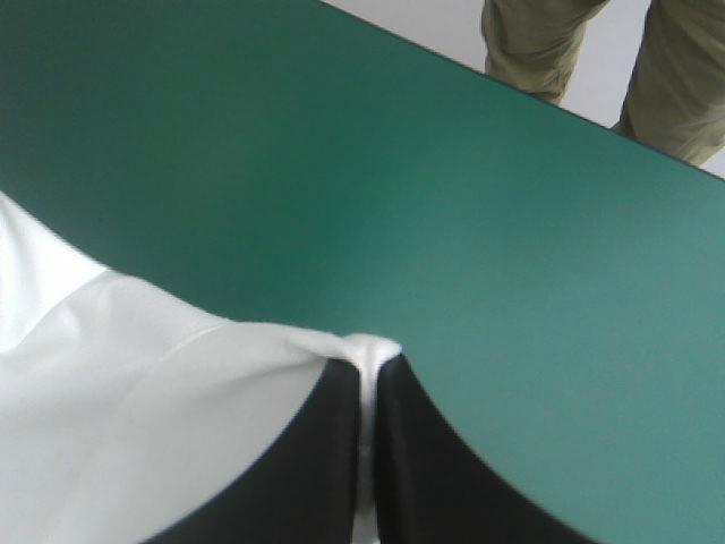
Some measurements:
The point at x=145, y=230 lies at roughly 0.342m from the camera.
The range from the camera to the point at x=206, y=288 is 0.326m.
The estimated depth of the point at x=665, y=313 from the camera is 0.317m.
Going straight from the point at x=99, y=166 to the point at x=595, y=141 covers 0.323m.
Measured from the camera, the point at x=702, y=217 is 0.345m away.
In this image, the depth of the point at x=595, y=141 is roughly 0.370m.
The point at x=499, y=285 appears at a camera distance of 0.326m.
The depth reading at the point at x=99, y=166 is 0.363m.
